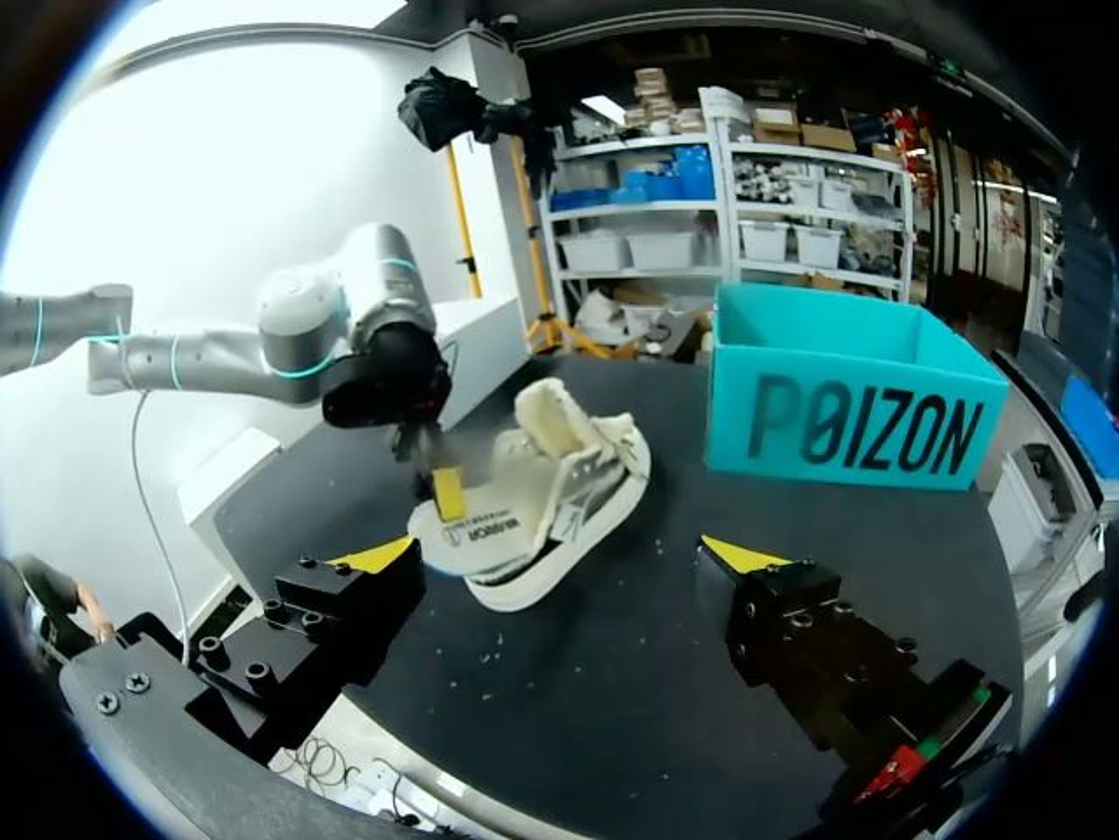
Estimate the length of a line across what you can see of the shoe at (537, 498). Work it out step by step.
Physical span ≈ 12.1 cm
Edge pixels: (493, 457), (591, 547)
Span in the image = sqrt((591 - 493)^2 + (547 - 457)^2) = 133 px
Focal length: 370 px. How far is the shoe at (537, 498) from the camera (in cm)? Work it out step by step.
Depth = focal length * physical span / span in the image = 370 * 12.1 / 133 = 33.7 cm
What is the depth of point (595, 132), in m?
1.903
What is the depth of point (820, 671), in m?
0.043
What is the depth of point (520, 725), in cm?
20.0
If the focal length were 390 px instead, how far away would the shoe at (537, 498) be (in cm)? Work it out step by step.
Depth = focal length * physical span / span in the image = 390 * 12.1 / 133 = 35.5 cm
